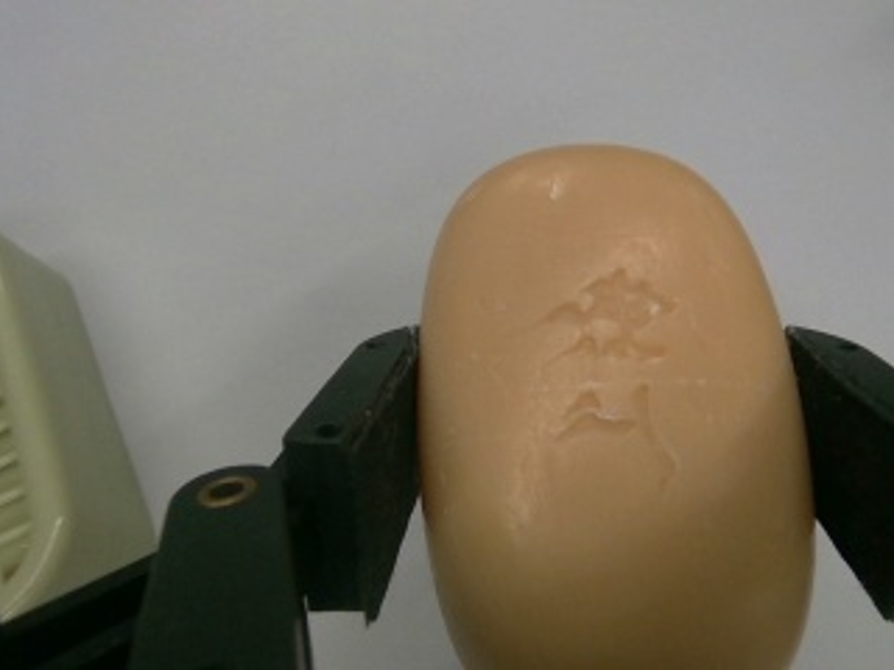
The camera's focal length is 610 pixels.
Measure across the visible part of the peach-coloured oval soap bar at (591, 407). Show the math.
Real size ≈ 5.1 cm
Endpoints: (423, 407), (797, 407)
Size in the image = 797 − 423 = 374 px
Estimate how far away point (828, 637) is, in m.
0.15
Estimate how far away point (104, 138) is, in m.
0.22
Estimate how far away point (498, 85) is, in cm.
23.8
